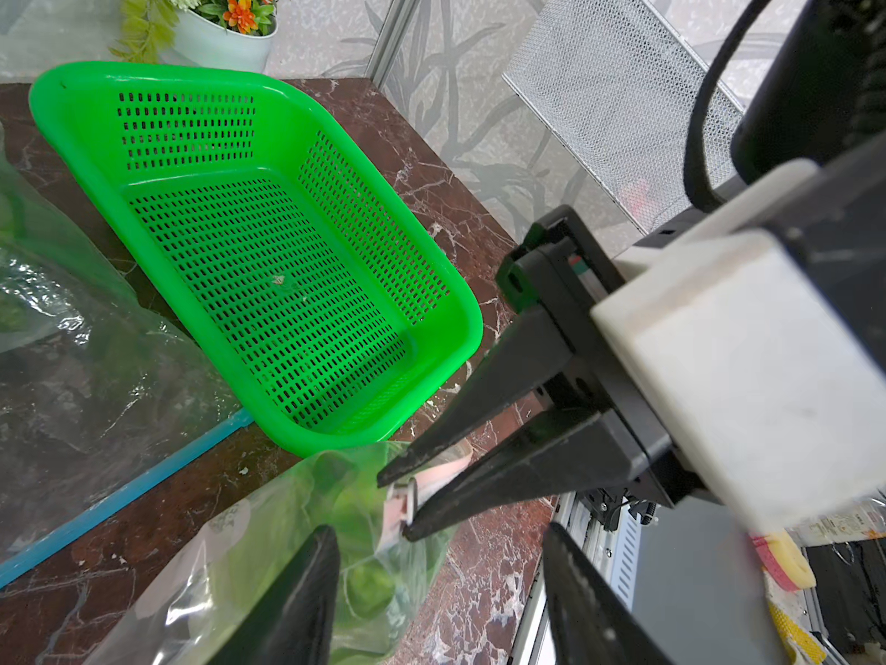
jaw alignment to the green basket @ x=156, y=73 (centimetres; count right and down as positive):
(-26.0, -13.1)
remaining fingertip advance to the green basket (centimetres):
33.8
